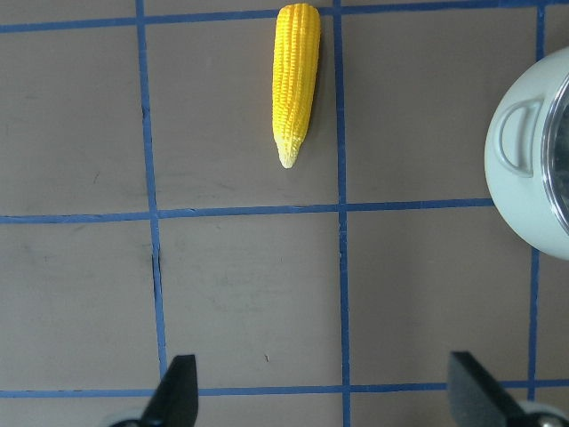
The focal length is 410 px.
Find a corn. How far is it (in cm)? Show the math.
Pixel: (297, 81)
Edge pixels: (272, 83), (315, 87)
Apparent span = √((315 − 272)² + (87 − 83)²) = 43 px
Real span ≈ 4.9 cm
Depth = focal length × real span / apparent span = 410 × 4.9 / 43 = 46.7 cm
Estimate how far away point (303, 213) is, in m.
0.518
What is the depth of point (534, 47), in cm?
48.9
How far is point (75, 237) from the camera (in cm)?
52.9
